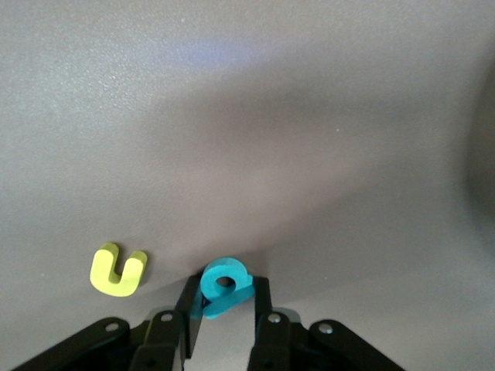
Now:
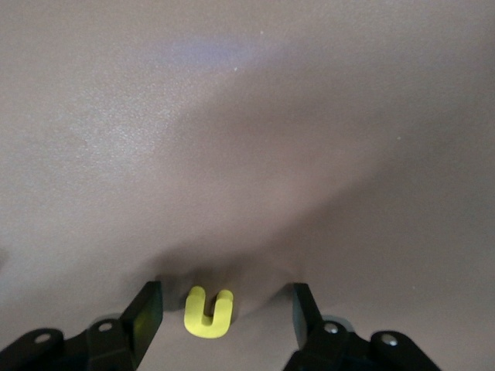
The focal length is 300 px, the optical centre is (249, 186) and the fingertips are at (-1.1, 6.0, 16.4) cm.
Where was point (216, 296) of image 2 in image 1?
[129, 256]
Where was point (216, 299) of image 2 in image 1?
[128, 258]
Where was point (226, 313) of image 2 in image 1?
[135, 273]
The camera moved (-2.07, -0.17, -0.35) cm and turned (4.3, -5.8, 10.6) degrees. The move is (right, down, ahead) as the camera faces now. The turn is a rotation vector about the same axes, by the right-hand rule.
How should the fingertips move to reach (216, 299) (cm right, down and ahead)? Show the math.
Same point in image 1: (128, 258)
Lens distortion: small
Corrected for the turn = (128, 258) rotated by (-4.3, 5.8, -10.6) degrees = (177, 298)
Disparity in x = 177 - 216 = -39 px
Pixels from centre = 177 - 249 = -72 px
Depth = (focal length · move right - pixels from centre · move ahead) / disparity = (300 · (-2.07) - (-72) · (-0.35)) / (-39) = (-621 - 25.2) / (-39) = -646.2 / (-39) = 16.6 cm
Right of the camera = (x - centre x) · depth / focal length = (216 - 249) · 16.6 / 300 = -1.8 cm
Down from the camera = (y - centre y) · depth / focal length = (299 - 186) · 16.6 / 300 = 6.3 cm
From the fingertips = (right, down, depth) - fingertips = (-1.8, 6.3, 16.6) - (-1.1, 6.0, 16.4) = (-0.7, 0.3, 0.2) cm
If I closed now, would that point be between the fingertips? yes
